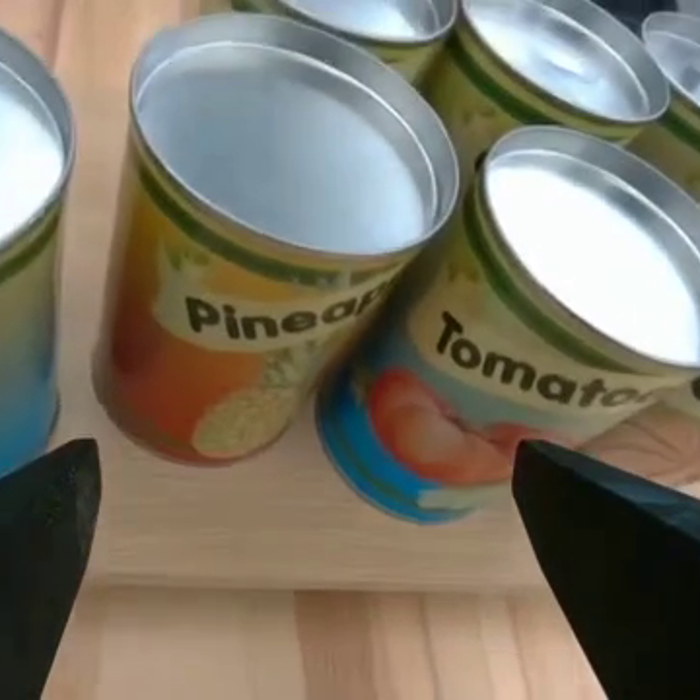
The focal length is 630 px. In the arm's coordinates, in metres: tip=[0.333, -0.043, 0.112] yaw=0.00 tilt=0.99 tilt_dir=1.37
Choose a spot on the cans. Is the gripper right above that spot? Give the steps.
Cans: at (282, 253)
Spot straight below the gripper: (215, 576)
Offset right in the image: about -0.012 m (measured parallel to the ground, though from here the point appears right of the landing spot)
Offset up in the image: about 0.026 m
Image right, in the arm's axes = (cos(yaw), sin(yaw)) = (cos(0.00), sin(0.00)) = (1.000, 0.000)
Image up, in the arm's axes = (-sin(yaw), cos(yaw)) = (0.000, 1.000)
Move = offset right * image right + offset up * image up = -0.012 * (1.000, 0.000) + 0.026 * (0.000, 1.000) = (-0.012, 0.026) m
Target = tip + move = (0.333, -0.043) + (-0.012, 0.026) = (0.321, -0.017) m
Distance to move = sqrt((-0.012)^2 + 0.026^2) = 0.029 m
Lined up (within 0.02 m)? 0.029 >= 0.02, so no
